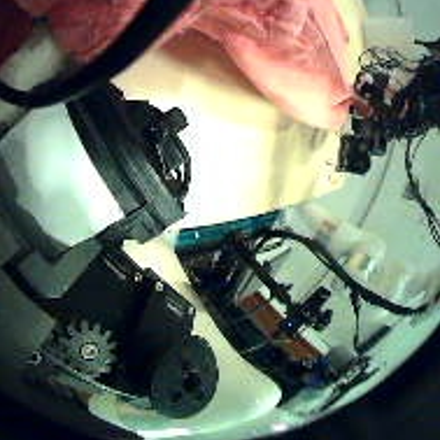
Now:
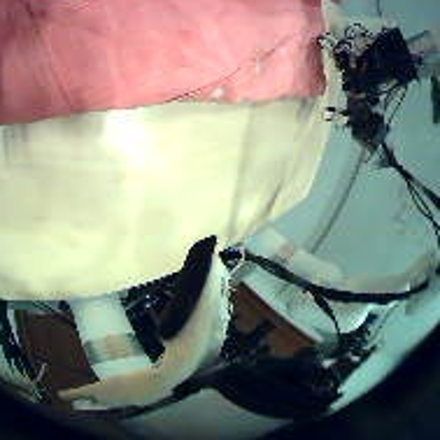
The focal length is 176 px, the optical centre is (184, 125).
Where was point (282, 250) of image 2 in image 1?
[326, 224]
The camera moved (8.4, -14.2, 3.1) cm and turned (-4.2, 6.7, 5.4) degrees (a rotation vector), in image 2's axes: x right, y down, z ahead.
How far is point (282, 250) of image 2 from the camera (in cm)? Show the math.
Same point in image 1: (326, 224)
Lens distortion: too large to triangulate
Estimated depth: about 36.7 cm
